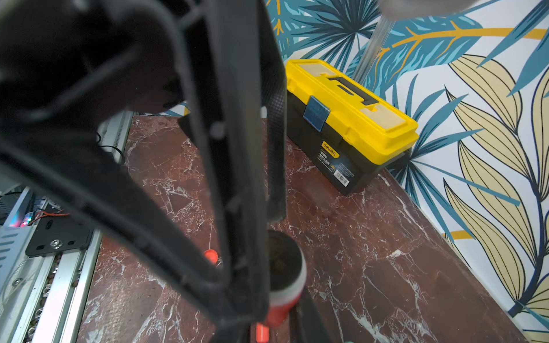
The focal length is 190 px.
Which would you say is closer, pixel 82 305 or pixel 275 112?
pixel 275 112

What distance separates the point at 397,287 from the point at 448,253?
0.627 ft

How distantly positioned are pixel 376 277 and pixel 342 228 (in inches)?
3.98

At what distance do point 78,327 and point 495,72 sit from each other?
0.827m

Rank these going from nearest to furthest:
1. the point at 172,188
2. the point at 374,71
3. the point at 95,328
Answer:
1. the point at 95,328
2. the point at 172,188
3. the point at 374,71

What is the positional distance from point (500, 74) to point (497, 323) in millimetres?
457

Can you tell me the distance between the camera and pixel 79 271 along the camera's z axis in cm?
28.2

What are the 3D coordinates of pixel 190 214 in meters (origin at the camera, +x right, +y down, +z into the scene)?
(-0.164, 0.078, 0.374)

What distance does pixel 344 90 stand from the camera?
18.89 inches

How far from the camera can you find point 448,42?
19.00 inches

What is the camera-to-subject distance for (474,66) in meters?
0.445

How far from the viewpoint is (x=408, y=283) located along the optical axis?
1.286ft

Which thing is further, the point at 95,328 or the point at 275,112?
the point at 95,328

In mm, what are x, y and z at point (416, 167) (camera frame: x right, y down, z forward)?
(406, -11, 571)

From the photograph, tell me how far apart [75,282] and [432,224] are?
75.2 centimetres

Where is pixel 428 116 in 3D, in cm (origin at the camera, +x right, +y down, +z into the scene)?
(41.4, -14.0, 53.5)

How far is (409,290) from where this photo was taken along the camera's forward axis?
1.261ft

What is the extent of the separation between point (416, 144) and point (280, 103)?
2.022 ft

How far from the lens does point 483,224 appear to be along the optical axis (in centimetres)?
45.1

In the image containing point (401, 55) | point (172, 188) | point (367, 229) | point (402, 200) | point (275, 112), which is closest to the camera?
point (275, 112)

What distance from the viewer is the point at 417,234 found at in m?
0.476

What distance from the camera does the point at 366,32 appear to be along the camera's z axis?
2.048 feet
